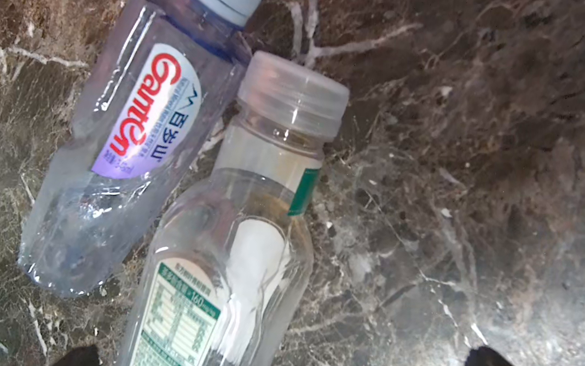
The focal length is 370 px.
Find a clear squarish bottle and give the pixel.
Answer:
(214, 301)

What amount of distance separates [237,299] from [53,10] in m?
0.225

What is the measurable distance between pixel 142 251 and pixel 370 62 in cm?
16.9

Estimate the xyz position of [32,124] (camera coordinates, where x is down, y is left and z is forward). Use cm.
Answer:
(-4.0, 18.8, 25.7)

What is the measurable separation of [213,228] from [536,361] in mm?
129

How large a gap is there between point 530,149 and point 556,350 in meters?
0.069

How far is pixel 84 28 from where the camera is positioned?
0.222 metres

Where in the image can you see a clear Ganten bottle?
(134, 142)

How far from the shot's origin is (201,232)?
135 millimetres

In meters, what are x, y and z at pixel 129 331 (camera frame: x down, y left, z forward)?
(0.056, 0.067, 0.153)

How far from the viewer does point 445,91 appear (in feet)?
0.470

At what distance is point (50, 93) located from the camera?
0.244 metres

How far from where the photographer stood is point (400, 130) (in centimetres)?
15.3

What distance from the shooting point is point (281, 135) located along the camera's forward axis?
12.7 centimetres

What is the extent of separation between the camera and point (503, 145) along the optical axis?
5.45 inches

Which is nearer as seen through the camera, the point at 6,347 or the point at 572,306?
the point at 572,306

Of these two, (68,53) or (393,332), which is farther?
(68,53)

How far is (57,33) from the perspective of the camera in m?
0.233
